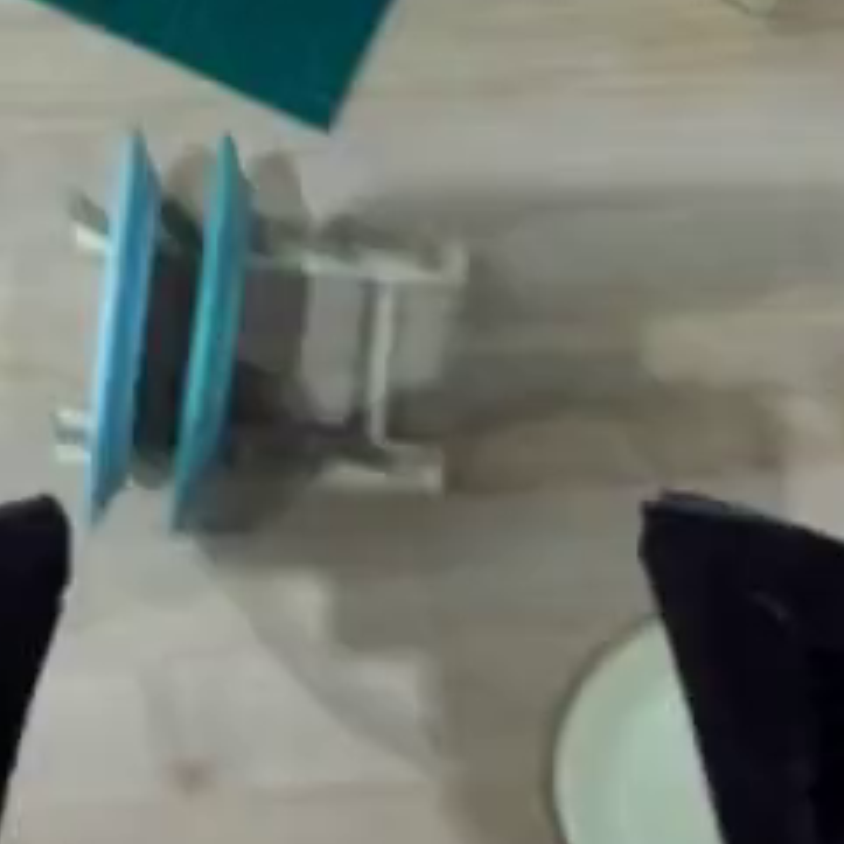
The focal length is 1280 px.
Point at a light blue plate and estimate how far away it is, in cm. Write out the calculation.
Pixel: (131, 243)
Endpoints: (101, 520), (141, 141)
Size in pixels = √((141 - 101)² + (520 - 141)²) = 381 px
True size ≈ 10.0 cm
Depth = focal length · true size / size in pixels = 1280 · 10.0 / 381 = 33.6 cm
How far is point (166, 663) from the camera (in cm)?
43.0
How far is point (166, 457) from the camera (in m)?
0.41
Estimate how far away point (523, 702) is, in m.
0.43
